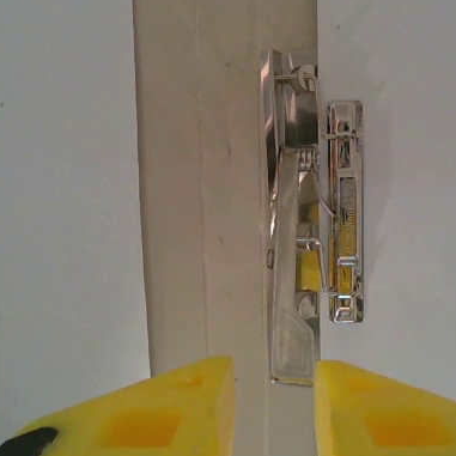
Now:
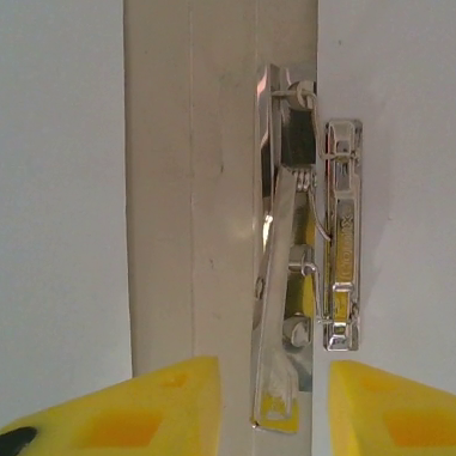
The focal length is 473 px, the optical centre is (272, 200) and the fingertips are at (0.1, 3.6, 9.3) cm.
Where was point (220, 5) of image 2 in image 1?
out of view
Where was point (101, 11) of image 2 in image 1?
[111, 4]
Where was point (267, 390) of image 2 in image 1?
[283, 349]
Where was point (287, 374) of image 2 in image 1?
[302, 333]
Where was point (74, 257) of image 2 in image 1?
[92, 241]
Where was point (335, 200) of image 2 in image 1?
[338, 178]
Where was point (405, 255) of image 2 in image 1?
[406, 230]
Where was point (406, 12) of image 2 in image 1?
out of view
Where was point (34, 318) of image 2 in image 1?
[56, 299]
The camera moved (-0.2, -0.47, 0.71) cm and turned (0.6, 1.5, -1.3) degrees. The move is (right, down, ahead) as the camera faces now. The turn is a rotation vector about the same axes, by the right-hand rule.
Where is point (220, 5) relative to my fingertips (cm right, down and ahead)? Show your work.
Same point in image 1: out of view, so can't triangulate
Depth ≈ 13.7 cm
Right of the camera = (x - centre x) × depth / focal length = (220 - 272) × 13.7 / 473 = -1.5 cm
Down from the camera = (y - centre y) × depth / focal length = (5 - 200) × 13.7 / 473 = -5.6 cm
Offset = (right, down, depth) - fingertips = (-1.5, -5.6, 13.7) - (0.1, 3.6, 9.3) = (-1.6, -9.2, 4.4) cm
Would closing now pinch that exact spot? no
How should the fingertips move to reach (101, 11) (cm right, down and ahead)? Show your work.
Same point in image 1: (111, 4)
Lens distortion: small
Corrected for the turn = (111, 4) rotated by (-0.6, -1.5, 1.3) degrees = (102, 4)
Shift in y = 4 - 11 = -7 px, too small to triangulate
Depth ≈ 13.8 cm
Right of the camera = (x - centre x) × depth / focal length = (101 - 272) × 13.8 / 473 = -5.0 cm
Down from the camera = (y - centre y) × depth / focal length = (11 - 200) × 13.8 / 473 = -5.5 cm
Offset = (right, down, depth) - fingertips = (-5.0, -5.5, 13.8) - (0.1, 3.6, 9.3) = (-5.1, -9.1, 4.5) cm
Would closing now pinch that exact spot? no
